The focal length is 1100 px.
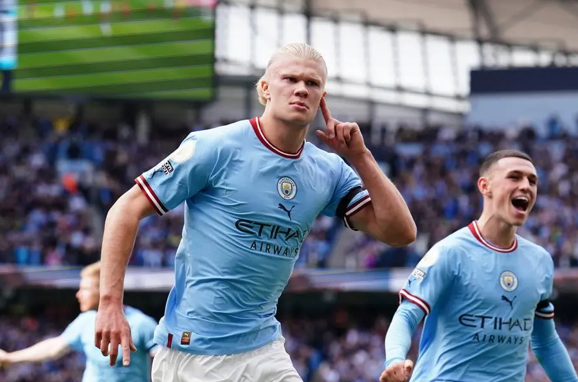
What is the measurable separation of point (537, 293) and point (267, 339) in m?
1.98

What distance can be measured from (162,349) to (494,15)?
33873 mm

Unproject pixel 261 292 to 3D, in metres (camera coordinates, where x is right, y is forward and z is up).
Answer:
(-0.12, 4.74, -0.44)

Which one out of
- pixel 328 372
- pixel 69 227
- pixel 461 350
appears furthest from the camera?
pixel 69 227

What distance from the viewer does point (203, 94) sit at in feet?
105

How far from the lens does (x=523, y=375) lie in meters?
6.02

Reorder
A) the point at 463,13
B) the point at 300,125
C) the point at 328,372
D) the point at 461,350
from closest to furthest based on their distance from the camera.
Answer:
the point at 300,125 → the point at 461,350 → the point at 328,372 → the point at 463,13

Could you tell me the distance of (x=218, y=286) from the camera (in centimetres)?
466

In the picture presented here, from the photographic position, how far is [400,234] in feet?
16.1

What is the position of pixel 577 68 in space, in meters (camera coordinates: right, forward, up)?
(8.88, 34.04, 3.78)

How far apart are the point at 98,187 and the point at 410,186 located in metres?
9.02

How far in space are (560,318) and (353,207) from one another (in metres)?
24.1

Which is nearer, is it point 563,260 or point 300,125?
point 300,125

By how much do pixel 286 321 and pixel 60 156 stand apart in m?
9.14

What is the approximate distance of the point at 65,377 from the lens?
81.2ft

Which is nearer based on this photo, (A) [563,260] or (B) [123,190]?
(A) [563,260]

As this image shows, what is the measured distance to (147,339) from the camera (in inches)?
329

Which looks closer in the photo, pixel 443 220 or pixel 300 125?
pixel 300 125

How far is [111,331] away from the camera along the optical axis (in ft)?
14.1

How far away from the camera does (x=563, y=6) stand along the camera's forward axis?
36.2 m

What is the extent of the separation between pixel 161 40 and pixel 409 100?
10.3 m

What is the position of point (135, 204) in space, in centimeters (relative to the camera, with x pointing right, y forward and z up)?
(-64, 454, -5)

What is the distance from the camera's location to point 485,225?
244 inches
